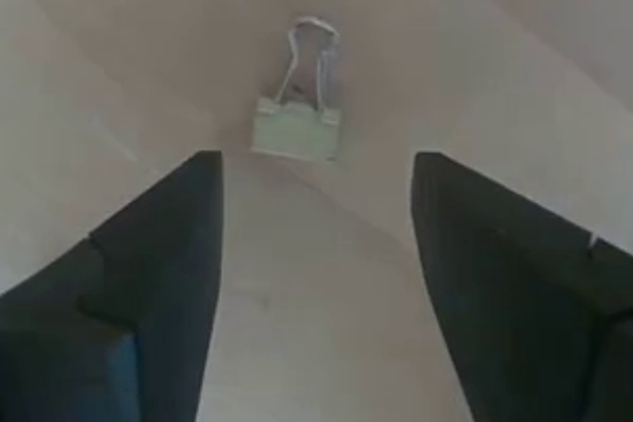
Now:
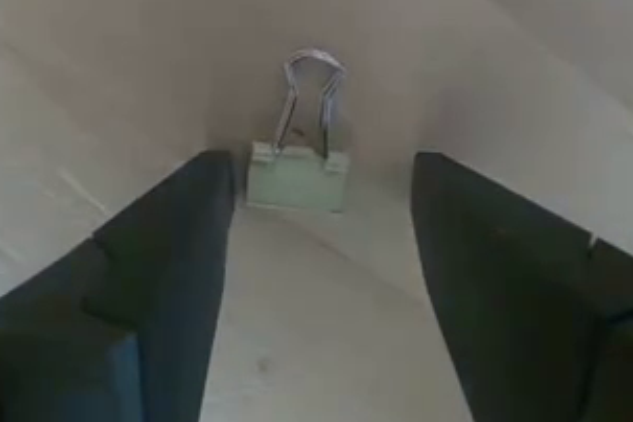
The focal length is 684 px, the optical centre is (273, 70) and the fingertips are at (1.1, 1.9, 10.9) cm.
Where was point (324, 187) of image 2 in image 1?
[319, 137]
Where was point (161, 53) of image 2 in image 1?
[185, 22]
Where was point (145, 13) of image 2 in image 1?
out of view
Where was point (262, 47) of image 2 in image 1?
[269, 16]
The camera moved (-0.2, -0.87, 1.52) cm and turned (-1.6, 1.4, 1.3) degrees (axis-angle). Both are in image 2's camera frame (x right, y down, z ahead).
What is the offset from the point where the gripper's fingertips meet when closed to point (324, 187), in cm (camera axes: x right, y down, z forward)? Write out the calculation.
Match in image 1: (319, 137)
Lens distortion: small
Corrected for the turn = (319, 137) rotated by (1.6, -1.4, -1.3) degrees = (303, 117)
Disparity in y = 117 - 187 = -70 px
Pixels from centre = 117 - 70 = 47 px
Depth = (focal length * move down - pixels from centre * move ahead) / disparity = (684 * (-0.87) - 47 * 1.52) / (-70) = (-595.08 - 71.44) / (-70) = -666.52 / (-70) = 9.5 cm
Right of the camera = (x - centre x) * depth / focal length = (324 - 273) * 9.5 / 684 = 0.7 cm
Down from the camera = (y - centre y) * depth / focal length = (187 - 70) * 9.5 / 684 = 1.6 cm
From the fingertips = (right, down, depth) - fingertips = (0.7, 1.6, 9.5) - (1.1, 1.9, 10.9) = (-0.4, -0.3, -1.4) cm
Between the fingers? yes
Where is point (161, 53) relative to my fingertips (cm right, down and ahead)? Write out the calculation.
Match in image 1: (185, 22)
Lens distortion: small
Corrected for the turn = (185, 22) rotated by (1.6, -1.4, -1.3) degrees = (166, 5)
Disparity in y = 5 - 53 = -48 px
Pixels from centre = 5 - 70 = -65 px
Depth = (focal length * move down - pixels from centre * move ahead) / disparity = (684 * (-0.87) - (-65) * 1.52) / (-48) = (-595.08 - (-98.8)) / (-48) = -496.28 / (-48) = 10.3 cm
Right of the camera = (x - centre x) * depth / focal length = (161 - 273) * 10.3 / 684 = -1.7 cm
Down from the camera = (y - centre y) * depth / focal length = (53 - 70) * 10.3 / 684 = -0.3 cm
From the fingertips = (right, down, depth) - fingertips = (-1.7, -0.3, 10.3) - (1.1, 1.9, 10.9) = (-2.8, -2.2, -0.6) cm
Between the fingers? no
